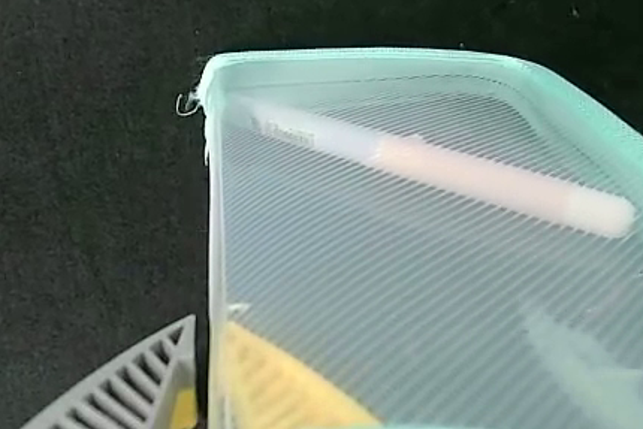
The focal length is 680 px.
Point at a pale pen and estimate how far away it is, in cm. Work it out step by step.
Location: (435, 165)
Endpoints: (254, 111), (633, 223)
Apparent span = √((633 − 254)² + (223 − 111)²) = 395 px
True span ≈ 10.8 cm
Depth = focal length × true span ÷ apparent span = 680 × 10.8 ÷ 395 = 18.6 cm
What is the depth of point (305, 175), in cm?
19.4
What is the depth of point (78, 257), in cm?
25.5
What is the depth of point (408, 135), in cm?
19.9
